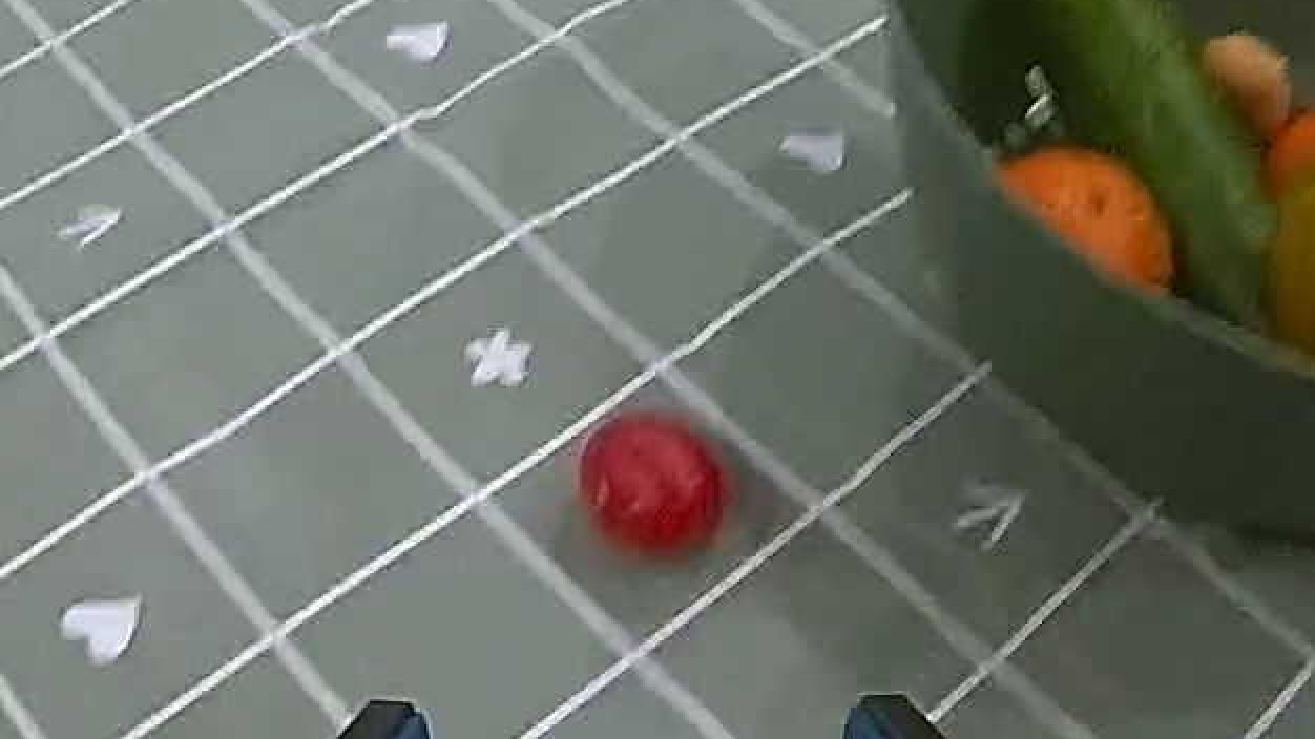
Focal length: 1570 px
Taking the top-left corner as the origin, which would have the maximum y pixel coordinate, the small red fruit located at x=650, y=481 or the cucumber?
the small red fruit

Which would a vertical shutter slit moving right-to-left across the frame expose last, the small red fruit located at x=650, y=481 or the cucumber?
the small red fruit

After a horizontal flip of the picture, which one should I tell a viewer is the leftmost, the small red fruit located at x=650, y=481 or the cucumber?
the cucumber

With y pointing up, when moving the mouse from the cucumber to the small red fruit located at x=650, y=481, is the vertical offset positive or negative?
negative

